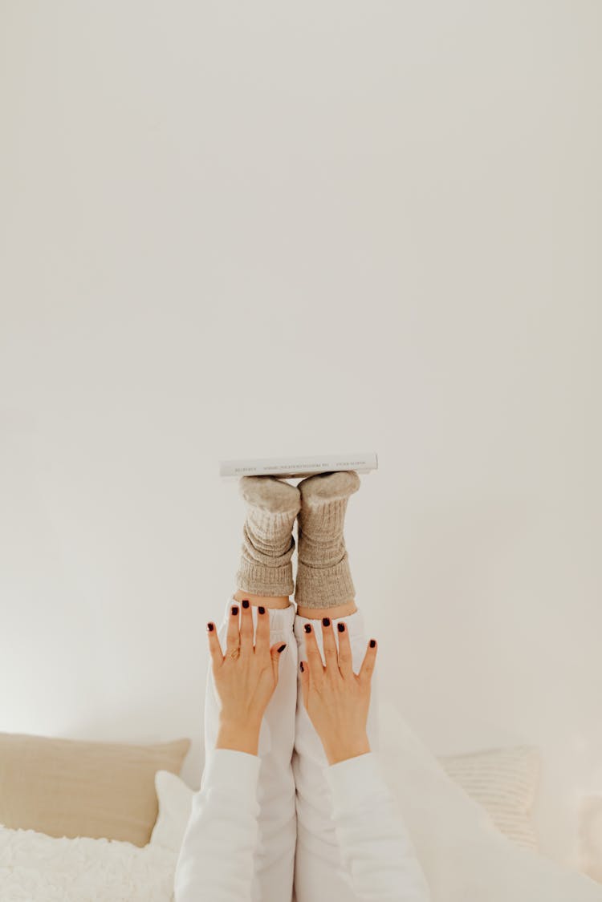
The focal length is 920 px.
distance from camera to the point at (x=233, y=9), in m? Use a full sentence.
The point at (x=233, y=9) appears at a camera distance of 1.96 m.
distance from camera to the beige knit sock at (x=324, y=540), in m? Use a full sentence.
The beige knit sock at (x=324, y=540) appears at a camera distance of 1.40 m.
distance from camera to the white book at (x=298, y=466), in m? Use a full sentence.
The white book at (x=298, y=466) appears at a camera distance of 1.31 m.
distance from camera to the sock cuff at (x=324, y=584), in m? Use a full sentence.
The sock cuff at (x=324, y=584) appears at a camera distance of 1.41 m.
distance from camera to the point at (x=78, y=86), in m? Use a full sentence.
The point at (x=78, y=86) appears at a camera distance of 1.96 m.
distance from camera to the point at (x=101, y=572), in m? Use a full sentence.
The point at (x=101, y=572) appears at a camera distance of 1.90 m.
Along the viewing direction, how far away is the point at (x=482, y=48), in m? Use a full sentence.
Measured from the camera, the point at (x=482, y=48) is 1.89 m away.
